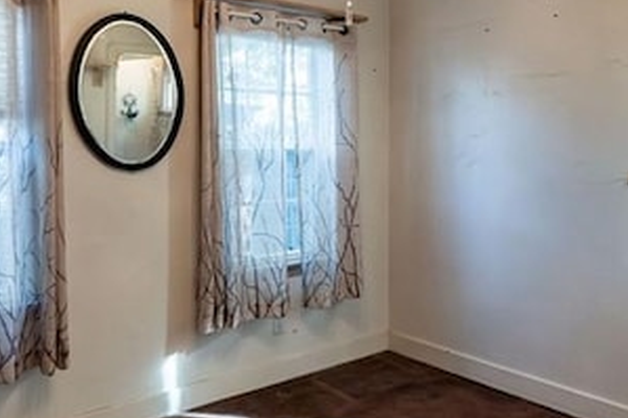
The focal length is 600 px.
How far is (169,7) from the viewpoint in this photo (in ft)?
9.67

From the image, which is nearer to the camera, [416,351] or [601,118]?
[601,118]

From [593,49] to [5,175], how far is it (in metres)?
2.65

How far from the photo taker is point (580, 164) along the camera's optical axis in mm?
2810

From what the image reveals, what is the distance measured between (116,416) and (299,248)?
122cm

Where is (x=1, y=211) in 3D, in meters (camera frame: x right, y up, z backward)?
(-1.25, 0.00, -2.52)

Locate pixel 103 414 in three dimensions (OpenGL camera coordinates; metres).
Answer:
(-0.96, -0.95, -2.92)

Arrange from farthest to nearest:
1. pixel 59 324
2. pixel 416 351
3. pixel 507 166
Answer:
pixel 416 351
pixel 507 166
pixel 59 324

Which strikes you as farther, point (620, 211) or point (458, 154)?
point (458, 154)

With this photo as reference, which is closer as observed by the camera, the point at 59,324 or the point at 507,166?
the point at 59,324

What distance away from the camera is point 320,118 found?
341 cm

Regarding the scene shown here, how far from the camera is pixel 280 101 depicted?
10.6 feet

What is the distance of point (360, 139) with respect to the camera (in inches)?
146

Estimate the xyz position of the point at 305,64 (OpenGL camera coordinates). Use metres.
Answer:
(-0.04, 0.82, -3.33)

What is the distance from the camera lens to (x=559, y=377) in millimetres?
2974

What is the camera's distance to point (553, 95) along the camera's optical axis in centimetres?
290

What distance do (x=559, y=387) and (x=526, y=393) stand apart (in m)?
0.21

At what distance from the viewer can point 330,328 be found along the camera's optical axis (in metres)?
3.72

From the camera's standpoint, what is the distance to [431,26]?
352 centimetres

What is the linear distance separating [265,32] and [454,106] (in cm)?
117

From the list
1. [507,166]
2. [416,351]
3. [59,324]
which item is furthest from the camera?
[416,351]

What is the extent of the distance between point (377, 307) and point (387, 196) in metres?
0.74

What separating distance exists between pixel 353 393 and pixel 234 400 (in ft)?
2.10
